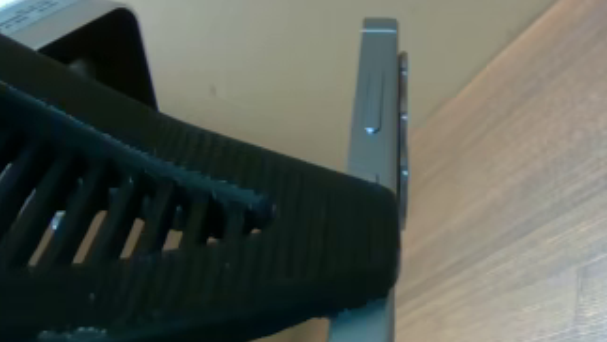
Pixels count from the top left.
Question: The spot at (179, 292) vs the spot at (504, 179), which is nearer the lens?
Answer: spot at (179, 292)

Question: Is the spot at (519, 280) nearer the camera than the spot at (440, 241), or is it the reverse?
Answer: spot at (519, 280)

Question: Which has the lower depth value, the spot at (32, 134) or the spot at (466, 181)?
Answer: spot at (32, 134)

